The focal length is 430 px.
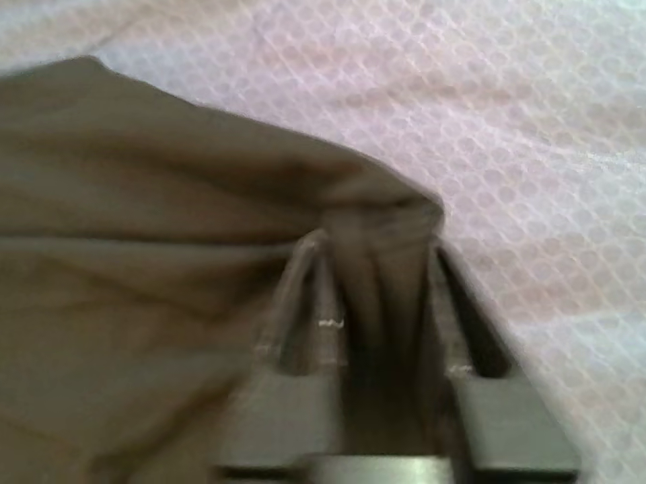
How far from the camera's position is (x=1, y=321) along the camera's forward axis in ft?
0.532

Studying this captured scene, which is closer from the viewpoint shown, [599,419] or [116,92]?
[599,419]

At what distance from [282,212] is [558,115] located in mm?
105

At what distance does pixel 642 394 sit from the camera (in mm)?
127

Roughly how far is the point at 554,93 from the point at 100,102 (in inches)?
6.68

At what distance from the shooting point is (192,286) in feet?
0.488

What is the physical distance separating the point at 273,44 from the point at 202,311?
108 millimetres

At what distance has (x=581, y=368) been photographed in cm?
13.2

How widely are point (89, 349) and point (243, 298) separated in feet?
0.194

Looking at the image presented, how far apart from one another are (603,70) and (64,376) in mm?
220

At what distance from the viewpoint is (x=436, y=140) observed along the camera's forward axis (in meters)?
0.157

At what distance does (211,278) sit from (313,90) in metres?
0.082

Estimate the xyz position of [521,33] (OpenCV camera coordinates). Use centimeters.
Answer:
(7.5, -7.8, 16.0)

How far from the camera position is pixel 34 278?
160mm

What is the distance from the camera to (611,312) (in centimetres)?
13.4

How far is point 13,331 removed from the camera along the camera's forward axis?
16.1 centimetres

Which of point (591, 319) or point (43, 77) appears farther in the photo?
point (43, 77)

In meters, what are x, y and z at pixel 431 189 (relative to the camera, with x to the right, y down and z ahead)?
(0.038, -0.018, 0.153)

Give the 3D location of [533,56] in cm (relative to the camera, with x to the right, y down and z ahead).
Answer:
(7.8, -6.8, 15.7)

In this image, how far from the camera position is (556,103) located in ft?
0.504
